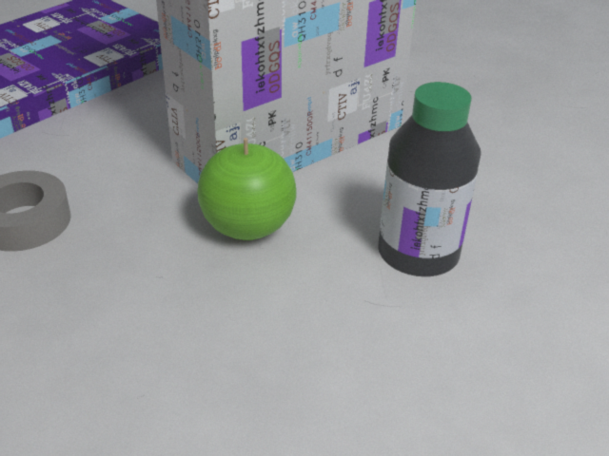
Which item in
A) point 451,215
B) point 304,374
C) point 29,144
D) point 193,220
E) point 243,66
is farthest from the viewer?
point 29,144

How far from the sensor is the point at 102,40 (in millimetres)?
638

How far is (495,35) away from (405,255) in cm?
35.5

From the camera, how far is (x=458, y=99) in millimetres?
402

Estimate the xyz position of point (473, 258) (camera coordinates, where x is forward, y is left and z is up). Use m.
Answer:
(0.467, -0.103, -0.019)

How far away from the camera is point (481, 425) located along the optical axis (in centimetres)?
37.1

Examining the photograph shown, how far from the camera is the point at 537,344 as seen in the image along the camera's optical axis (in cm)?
41.3

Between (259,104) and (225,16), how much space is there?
0.223ft

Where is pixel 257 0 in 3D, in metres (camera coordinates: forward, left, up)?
(0.436, 0.027, 0.130)

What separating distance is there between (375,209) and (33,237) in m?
0.215

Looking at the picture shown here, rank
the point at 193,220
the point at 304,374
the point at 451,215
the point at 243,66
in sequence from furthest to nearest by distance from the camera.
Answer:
the point at 193,220 → the point at 243,66 → the point at 451,215 → the point at 304,374

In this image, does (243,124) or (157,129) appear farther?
(157,129)

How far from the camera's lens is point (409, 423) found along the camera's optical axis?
0.371m

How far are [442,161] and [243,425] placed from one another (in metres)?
0.170

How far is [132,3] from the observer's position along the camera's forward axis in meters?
0.754

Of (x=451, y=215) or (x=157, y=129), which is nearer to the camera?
(x=451, y=215)

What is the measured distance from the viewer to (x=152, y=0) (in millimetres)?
760

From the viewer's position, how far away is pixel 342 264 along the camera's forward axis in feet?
1.508

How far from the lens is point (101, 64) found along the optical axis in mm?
605

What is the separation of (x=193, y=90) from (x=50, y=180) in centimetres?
11.0

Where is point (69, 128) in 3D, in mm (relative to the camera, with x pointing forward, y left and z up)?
(571, 176, 74)

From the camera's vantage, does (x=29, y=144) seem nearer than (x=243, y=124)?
No

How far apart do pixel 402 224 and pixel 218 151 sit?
0.127 metres
